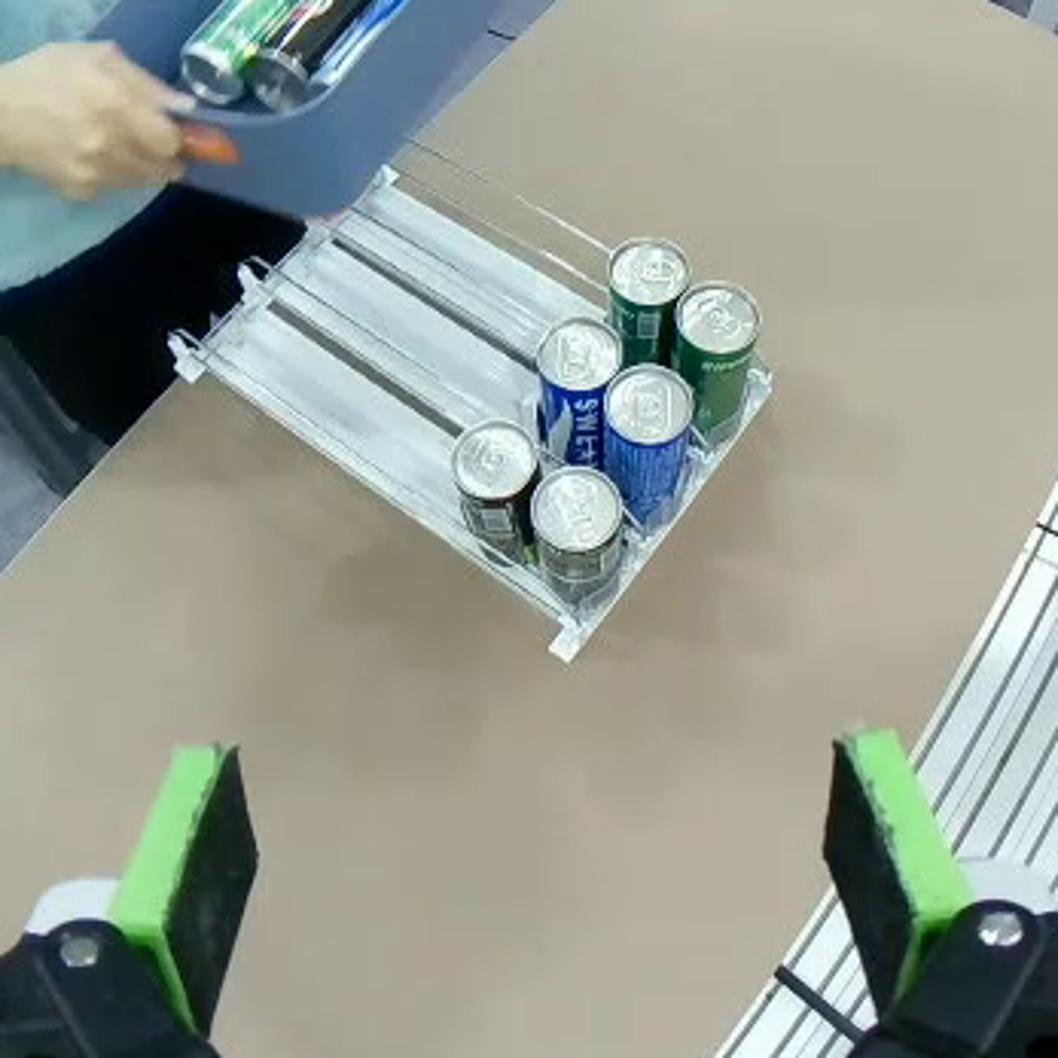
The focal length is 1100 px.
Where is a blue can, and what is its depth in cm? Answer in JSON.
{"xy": [647, 407], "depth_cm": 62.8}
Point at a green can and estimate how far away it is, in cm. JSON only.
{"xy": [714, 315], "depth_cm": 65.4}
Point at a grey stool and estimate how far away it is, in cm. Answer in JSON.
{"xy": [4, 400], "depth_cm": 153.7}
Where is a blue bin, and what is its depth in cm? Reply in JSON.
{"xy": [303, 163], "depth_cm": 62.0}
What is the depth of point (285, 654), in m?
0.714
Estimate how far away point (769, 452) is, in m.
0.765
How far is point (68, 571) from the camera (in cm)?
74.8
